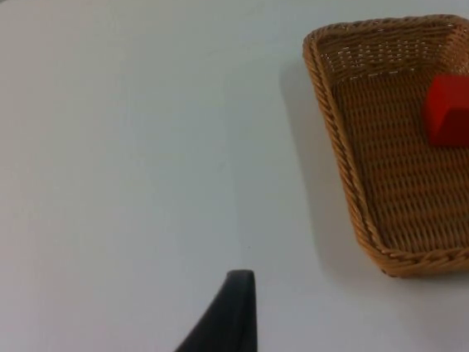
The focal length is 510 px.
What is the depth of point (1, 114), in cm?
57.5
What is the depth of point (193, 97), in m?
0.587
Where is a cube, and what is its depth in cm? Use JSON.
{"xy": [457, 111], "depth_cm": 47.4}
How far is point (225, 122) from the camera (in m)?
0.559
